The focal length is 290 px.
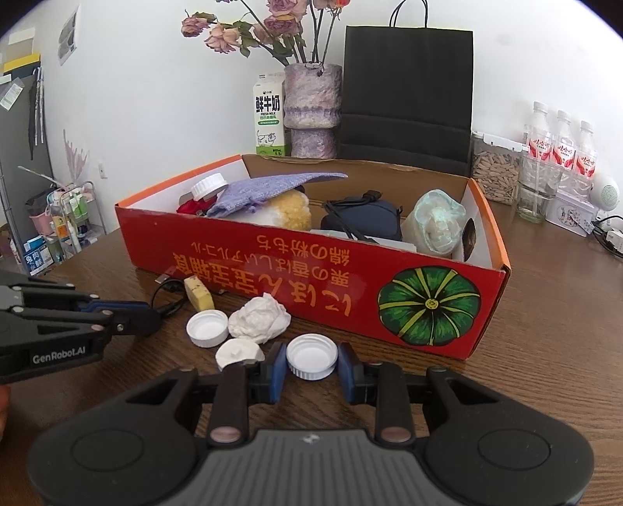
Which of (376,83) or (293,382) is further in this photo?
(376,83)

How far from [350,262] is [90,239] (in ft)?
6.188

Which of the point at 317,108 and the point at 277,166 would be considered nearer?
the point at 277,166

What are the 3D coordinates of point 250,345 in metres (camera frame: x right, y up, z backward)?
(-0.038, -0.039, -0.172)

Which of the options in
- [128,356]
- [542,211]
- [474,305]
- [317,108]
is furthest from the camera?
[317,108]

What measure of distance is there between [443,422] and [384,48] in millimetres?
591

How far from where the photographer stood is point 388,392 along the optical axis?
0.247 ft

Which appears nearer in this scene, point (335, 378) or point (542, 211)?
point (335, 378)

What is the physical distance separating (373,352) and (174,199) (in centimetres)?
26.9

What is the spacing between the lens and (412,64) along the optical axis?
0.394 metres

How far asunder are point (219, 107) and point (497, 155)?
29.50 inches

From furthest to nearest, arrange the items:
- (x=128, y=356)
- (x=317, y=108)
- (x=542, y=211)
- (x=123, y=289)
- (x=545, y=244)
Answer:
(x=317, y=108) → (x=542, y=211) → (x=545, y=244) → (x=123, y=289) → (x=128, y=356)

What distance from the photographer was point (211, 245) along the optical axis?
0.196 m

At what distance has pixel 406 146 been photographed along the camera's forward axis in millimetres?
483

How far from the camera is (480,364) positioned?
0.164 meters

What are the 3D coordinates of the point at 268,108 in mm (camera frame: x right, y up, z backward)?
(-100, 395, -575)

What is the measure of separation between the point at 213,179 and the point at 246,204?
7.7 centimetres

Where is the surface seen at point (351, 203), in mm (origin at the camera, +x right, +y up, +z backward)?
(39, 76, -277)

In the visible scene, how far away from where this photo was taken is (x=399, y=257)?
14.5 cm

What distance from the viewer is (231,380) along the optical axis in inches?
3.19

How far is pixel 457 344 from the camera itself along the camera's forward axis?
0.161 metres

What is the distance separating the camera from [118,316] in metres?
0.158

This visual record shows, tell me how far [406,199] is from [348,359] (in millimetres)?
286
